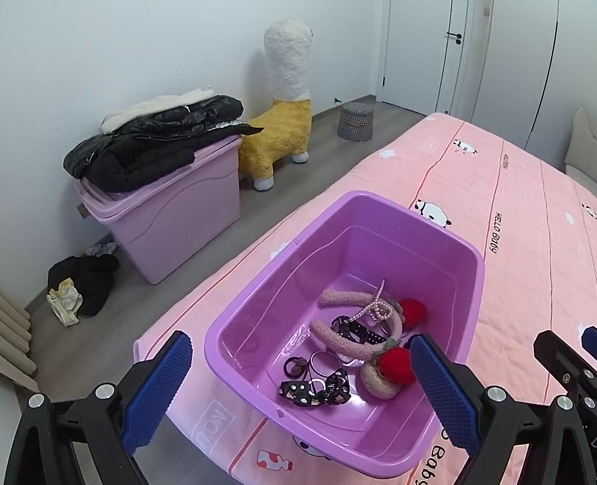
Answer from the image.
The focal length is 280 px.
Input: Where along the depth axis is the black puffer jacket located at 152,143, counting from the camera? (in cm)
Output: 88.1 cm
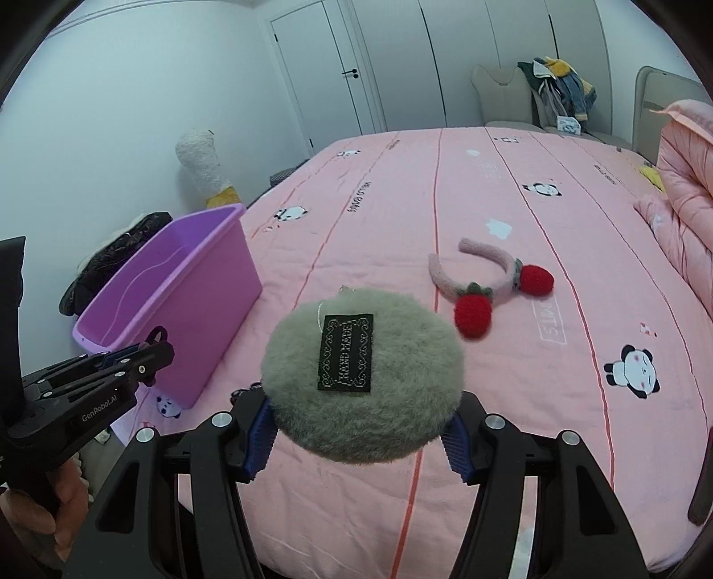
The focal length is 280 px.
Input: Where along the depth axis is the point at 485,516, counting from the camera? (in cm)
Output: 4.5 cm
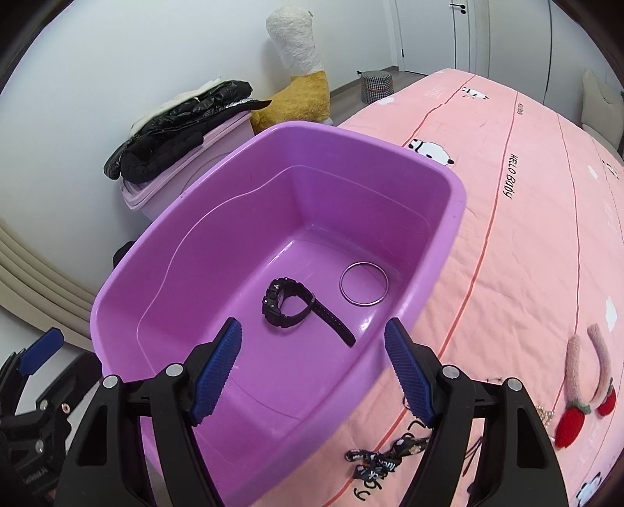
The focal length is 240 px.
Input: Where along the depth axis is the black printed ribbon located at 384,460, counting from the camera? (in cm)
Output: 20.3 cm
